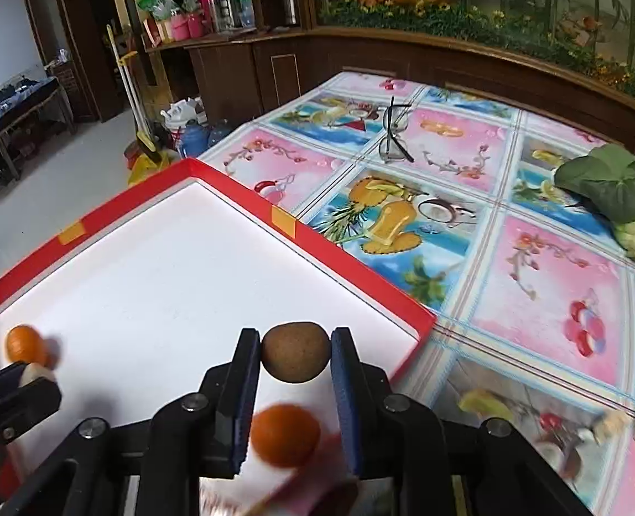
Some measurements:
Operator: What depth does the camera see pixel (407, 18) at?
Options: 470 millimeters | 243 millimeters | 908 millimeters
Robot: 908 millimeters
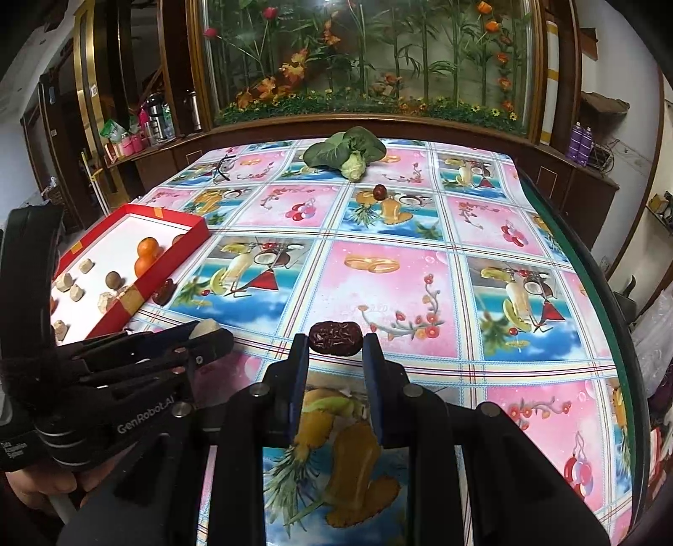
Operator: What depth does the camera see pixel (380, 476) at?
Options: 114 millimeters | 180 millimeters | 286 millimeters | 71 millimeters
Robot: 114 millimeters
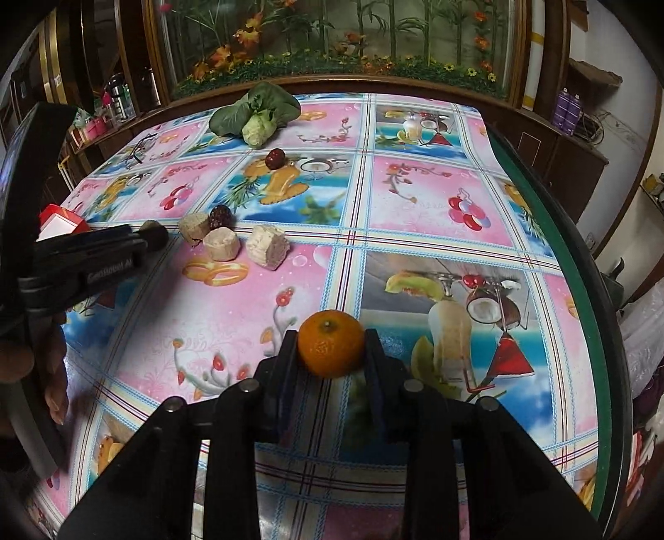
Operator: What depth does the camera see pixel (396, 425) at?
Options: 34 millimeters | 61 millimeters | 19 millimeters
Robot: 61 millimeters
